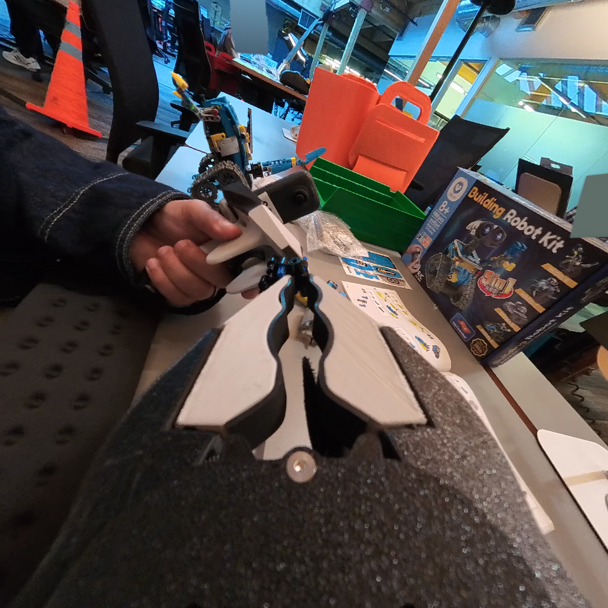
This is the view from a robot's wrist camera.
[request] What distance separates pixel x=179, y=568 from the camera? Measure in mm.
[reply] 40 millimeters.
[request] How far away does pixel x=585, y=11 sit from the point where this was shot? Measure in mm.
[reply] 3173 millimeters.
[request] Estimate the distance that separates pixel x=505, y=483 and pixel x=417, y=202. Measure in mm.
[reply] 1296 millimeters.
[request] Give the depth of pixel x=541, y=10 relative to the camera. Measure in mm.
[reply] 3590 millimeters.
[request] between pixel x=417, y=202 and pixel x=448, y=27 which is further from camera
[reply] Pixel x=448, y=27.
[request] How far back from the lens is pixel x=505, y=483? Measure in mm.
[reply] 52 millimeters.
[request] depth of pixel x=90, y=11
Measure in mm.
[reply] 735 millimeters.
